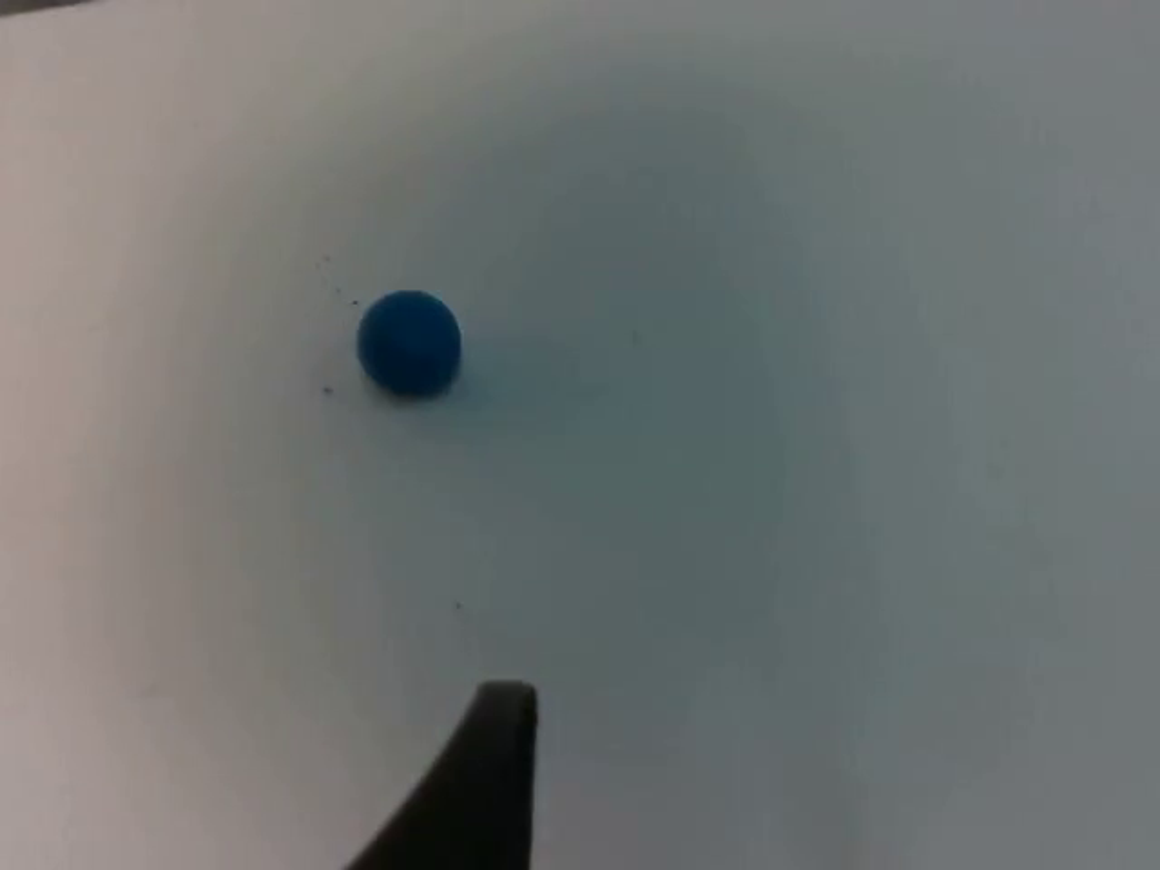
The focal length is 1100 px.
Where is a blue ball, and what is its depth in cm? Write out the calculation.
Pixel: (408, 334)
Edge pixels: (409, 290), (409, 396)
Apparent span = 396 - 290 = 106 px
True span: about 4.0 cm
Depth = focal length * true span / apparent span = 1100 * 4.0 / 106 = 41.5 cm
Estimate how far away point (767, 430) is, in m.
0.425
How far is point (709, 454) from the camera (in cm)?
42.2
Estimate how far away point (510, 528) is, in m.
0.414
